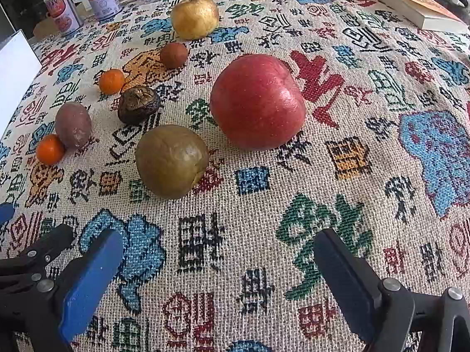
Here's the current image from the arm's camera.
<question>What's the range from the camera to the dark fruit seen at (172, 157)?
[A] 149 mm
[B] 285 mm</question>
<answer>[A]</answer>
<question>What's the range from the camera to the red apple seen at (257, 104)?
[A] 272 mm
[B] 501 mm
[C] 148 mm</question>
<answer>[C]</answer>
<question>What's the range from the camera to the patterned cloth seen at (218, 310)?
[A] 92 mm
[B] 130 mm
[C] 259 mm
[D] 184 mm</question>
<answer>[B]</answer>
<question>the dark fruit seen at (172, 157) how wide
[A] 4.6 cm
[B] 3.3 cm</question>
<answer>[A]</answer>
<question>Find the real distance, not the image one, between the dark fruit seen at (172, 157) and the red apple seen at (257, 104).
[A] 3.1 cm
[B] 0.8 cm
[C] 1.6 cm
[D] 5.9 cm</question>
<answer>[D]</answer>
